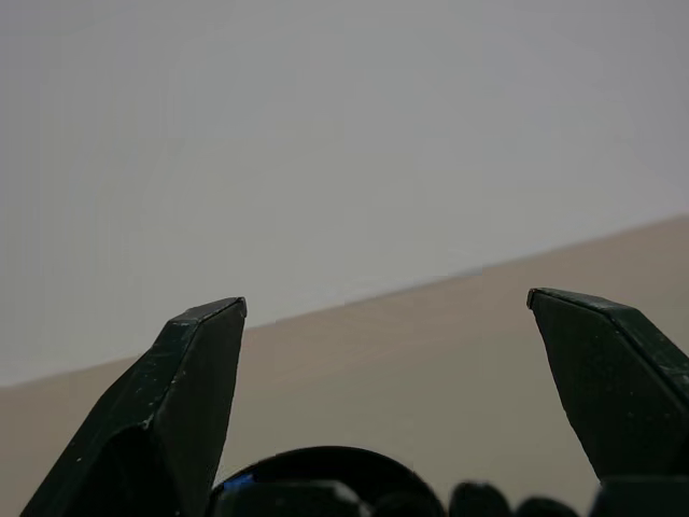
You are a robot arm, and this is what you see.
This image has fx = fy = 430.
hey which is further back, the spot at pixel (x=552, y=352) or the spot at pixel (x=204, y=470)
The spot at pixel (x=552, y=352)
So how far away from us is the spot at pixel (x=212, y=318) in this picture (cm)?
8.2 cm
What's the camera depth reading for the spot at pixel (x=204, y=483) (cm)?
7.2 cm
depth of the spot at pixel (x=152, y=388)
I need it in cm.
6.3 cm
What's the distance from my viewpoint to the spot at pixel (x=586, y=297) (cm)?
8.7 cm
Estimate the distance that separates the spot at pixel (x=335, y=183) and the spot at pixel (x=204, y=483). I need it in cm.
55.9 cm
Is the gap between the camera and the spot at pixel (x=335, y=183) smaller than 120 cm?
Yes
